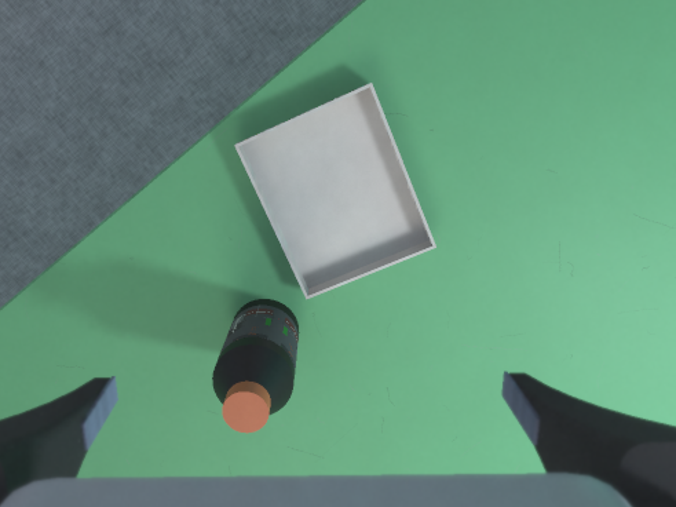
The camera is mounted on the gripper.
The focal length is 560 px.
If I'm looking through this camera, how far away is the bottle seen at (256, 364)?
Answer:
Looks like 0.37 m.
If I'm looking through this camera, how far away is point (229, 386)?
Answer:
Looks like 0.37 m.
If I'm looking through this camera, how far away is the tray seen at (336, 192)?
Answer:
Looks like 0.44 m.
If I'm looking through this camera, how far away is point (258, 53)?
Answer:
Looks like 1.09 m.
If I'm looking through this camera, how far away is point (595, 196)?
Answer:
Looks like 0.45 m.
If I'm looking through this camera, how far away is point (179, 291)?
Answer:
Looks like 0.46 m.
